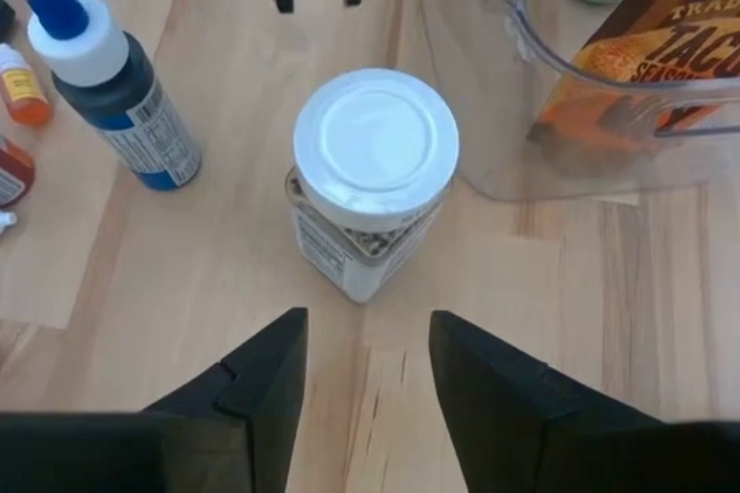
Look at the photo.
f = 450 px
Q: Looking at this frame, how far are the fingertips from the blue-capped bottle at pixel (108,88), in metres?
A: Something like 0.129 metres.
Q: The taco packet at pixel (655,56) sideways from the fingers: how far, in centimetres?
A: 10.3 centimetres right.
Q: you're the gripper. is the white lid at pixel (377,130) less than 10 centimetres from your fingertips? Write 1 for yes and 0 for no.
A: 1
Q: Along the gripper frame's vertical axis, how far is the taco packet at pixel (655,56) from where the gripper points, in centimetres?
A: Go 6.5 centimetres up.
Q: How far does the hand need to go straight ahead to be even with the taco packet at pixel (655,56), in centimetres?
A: 7.6 centimetres forward.
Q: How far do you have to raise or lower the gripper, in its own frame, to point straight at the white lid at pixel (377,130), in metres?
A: You'd move 0.043 metres up.
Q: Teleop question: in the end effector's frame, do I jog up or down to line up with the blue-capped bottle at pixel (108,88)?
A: It's up.
